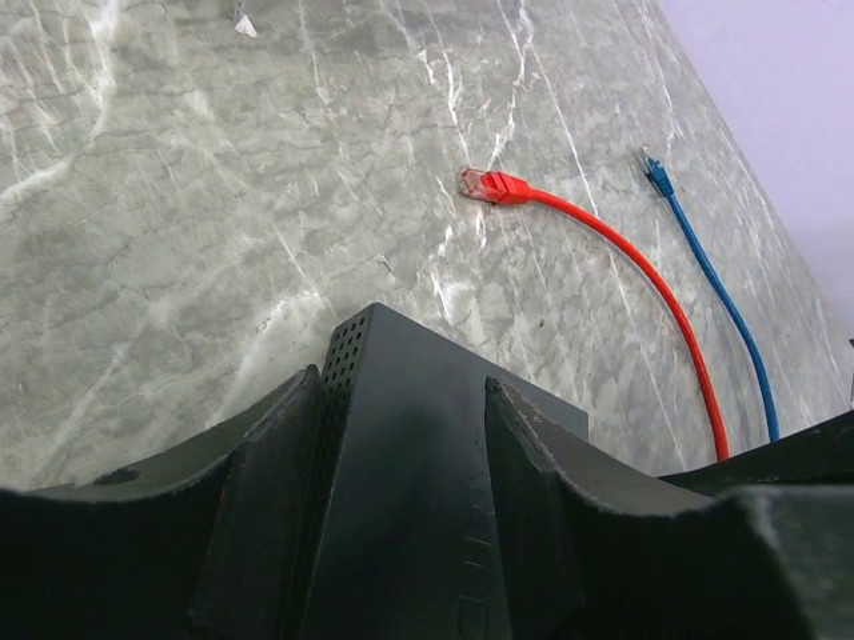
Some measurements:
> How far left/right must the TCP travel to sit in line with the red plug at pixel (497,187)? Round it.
I'd say 4 cm right.
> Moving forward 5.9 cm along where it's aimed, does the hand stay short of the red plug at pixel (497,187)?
yes
